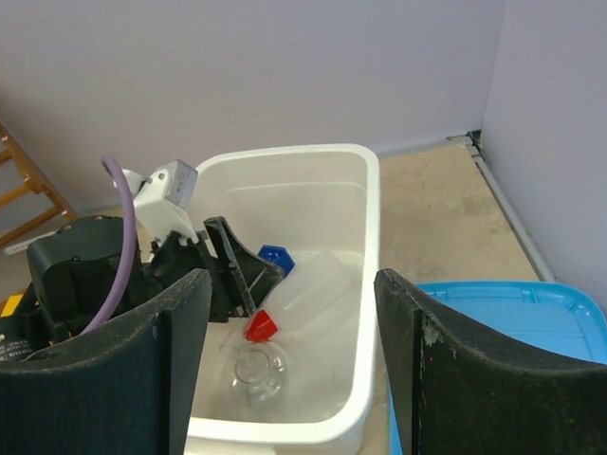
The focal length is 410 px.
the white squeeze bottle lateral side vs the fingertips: right
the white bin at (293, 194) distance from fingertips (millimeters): 396
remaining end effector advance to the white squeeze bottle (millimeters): 194
